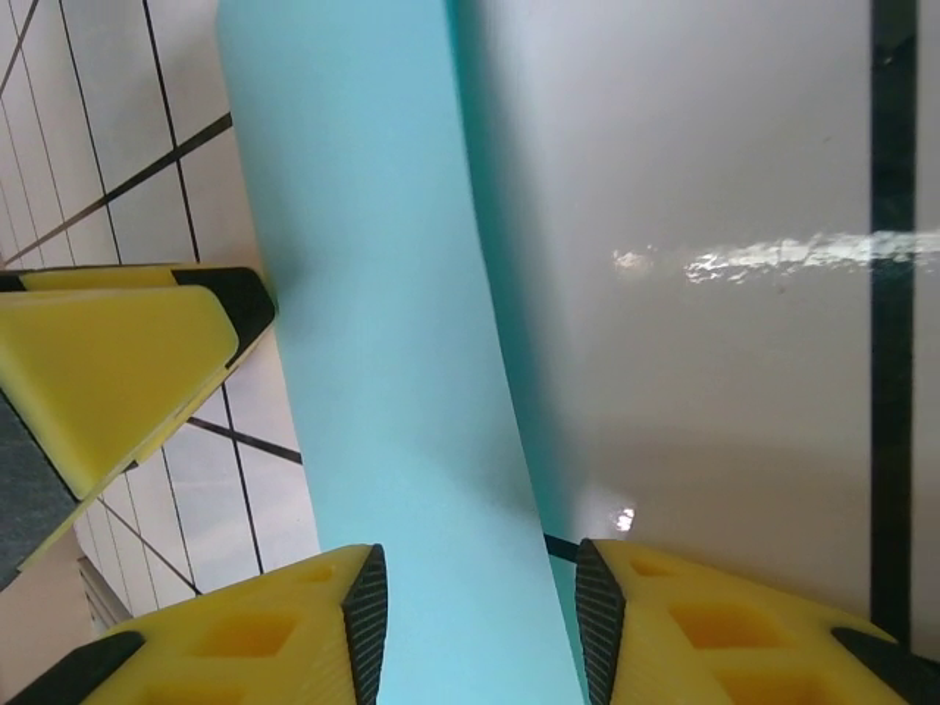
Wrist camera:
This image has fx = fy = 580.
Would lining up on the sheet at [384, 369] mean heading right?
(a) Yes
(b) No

b

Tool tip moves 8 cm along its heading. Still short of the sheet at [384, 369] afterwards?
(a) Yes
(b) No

b

